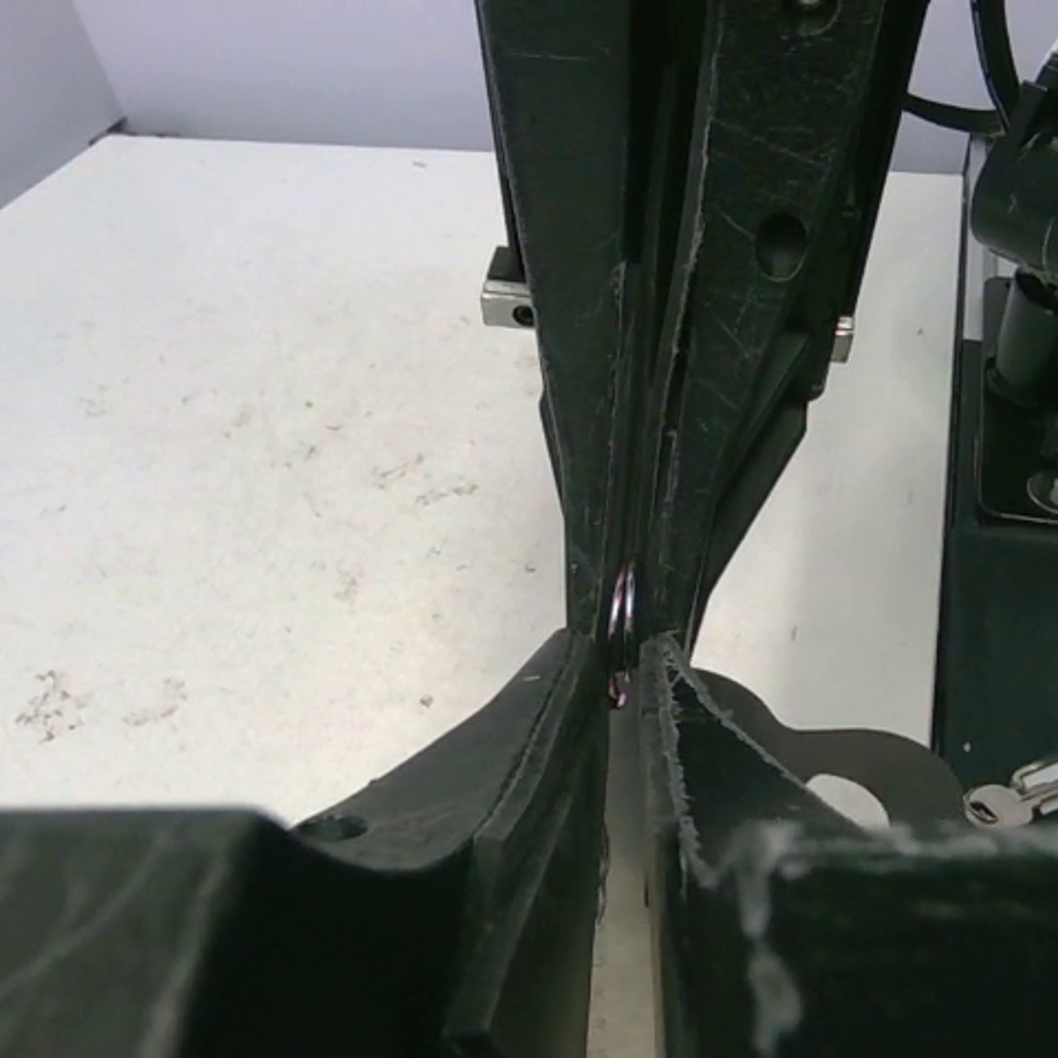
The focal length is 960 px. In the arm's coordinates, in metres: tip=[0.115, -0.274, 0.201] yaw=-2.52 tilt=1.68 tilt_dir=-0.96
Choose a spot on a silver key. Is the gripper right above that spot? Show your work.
Silver key: pixel (1034, 794)
Spot straight below the gripper: (664, 1055)
Offset right in the picture ≈ 0.129 m
Offset up in the picture ≈ 0.079 m
Picture right, in the arm's axes = (cos(yaw), sin(yaw)) = (cos(-2.52), sin(-2.52)) = (-0.813, -0.582)
Picture up, in the arm's axes = (-sin(yaw), cos(yaw)) = (0.582, -0.813)
Move = offset right × picture right + offset up × picture up = 0.129 × (-0.813, -0.582) + 0.079 × (0.582, -0.813) = (-0.059, -0.139) m
New position = tip + move = (0.115, -0.274) + (-0.059, -0.139) = (0.056, -0.413) m
Length of the move = √((-0.059)² + (-0.139)²) = 0.151 m
Lined up (within 0.02 m)? 0.151 ≥ 0.02, so no
